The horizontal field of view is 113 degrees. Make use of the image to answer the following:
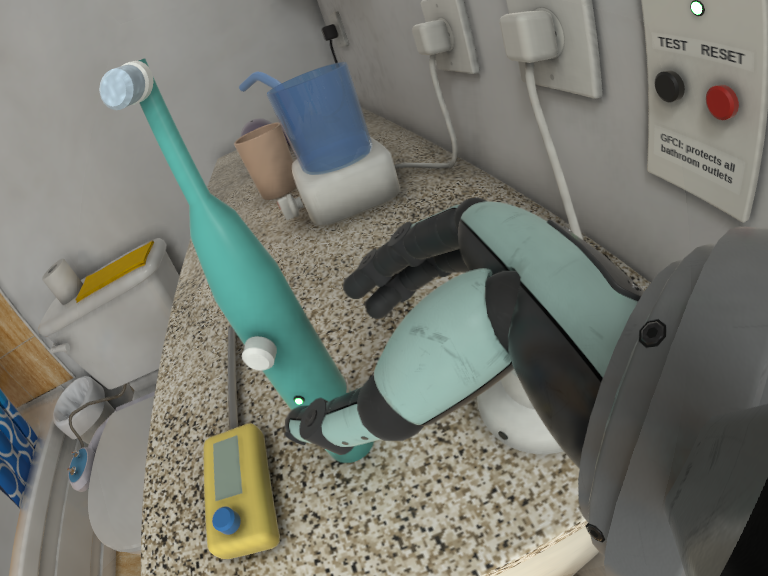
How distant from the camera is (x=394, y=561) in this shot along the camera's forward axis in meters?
0.150

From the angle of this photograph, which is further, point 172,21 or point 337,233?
point 172,21

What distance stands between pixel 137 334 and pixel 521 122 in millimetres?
1032

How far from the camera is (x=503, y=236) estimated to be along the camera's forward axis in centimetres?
8.8

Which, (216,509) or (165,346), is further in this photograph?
(165,346)

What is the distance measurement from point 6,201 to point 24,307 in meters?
0.380

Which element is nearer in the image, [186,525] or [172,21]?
[186,525]

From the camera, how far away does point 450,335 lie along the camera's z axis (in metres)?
0.078

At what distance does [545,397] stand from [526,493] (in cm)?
13.1

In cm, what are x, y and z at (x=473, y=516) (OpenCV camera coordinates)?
(4.2, 10.7, 15.8)

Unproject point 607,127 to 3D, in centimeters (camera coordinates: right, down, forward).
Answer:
(14.8, -10.6, 21.4)

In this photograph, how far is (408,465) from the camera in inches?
7.45

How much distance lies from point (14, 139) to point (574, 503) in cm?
132.9

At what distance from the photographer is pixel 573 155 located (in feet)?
0.865

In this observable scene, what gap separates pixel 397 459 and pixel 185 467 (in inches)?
5.73

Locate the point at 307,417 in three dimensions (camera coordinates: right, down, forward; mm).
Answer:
(-23, 40, 114)

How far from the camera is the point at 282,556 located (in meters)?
0.163

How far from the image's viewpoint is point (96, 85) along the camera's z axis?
28.03 inches

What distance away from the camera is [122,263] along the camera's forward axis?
34.30 inches

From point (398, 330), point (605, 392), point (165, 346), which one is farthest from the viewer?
point (165, 346)

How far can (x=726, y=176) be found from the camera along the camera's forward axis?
0.134m

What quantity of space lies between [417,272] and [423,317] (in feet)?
0.283

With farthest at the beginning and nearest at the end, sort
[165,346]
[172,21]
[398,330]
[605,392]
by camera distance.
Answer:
1. [172,21]
2. [165,346]
3. [398,330]
4. [605,392]
